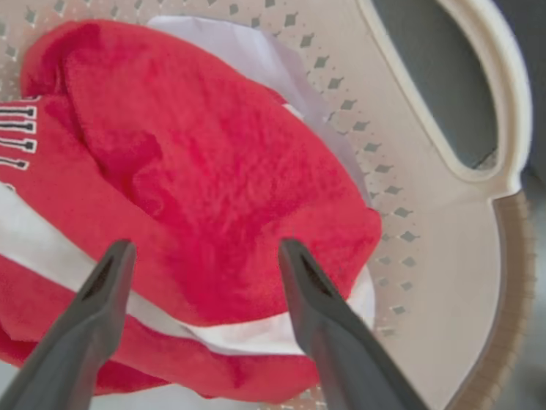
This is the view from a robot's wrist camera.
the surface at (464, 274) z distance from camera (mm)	166
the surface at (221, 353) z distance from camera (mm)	130
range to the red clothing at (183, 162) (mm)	151
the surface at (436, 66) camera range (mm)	376
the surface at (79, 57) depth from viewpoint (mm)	145
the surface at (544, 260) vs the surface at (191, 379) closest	surface at (191, 379)
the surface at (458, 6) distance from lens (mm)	140
